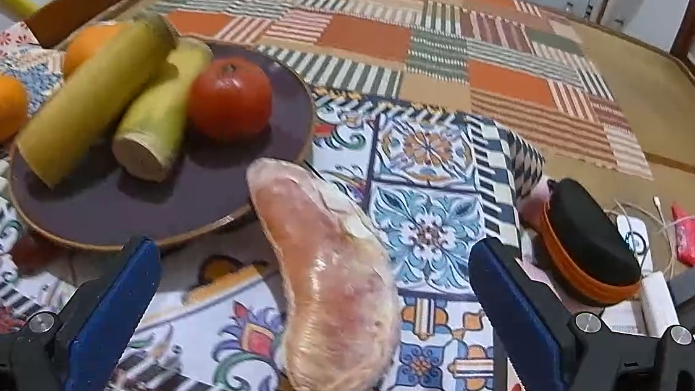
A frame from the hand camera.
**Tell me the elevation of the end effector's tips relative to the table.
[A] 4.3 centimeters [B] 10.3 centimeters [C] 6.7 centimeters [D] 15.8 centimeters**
[A] 4.3 centimeters

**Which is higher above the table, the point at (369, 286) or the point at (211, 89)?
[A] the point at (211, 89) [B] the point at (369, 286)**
[A] the point at (211, 89)

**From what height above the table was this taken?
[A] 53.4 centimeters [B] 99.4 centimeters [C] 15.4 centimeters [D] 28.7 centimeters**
[C] 15.4 centimeters

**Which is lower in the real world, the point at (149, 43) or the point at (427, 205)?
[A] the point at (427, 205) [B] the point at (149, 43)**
[A] the point at (427, 205)

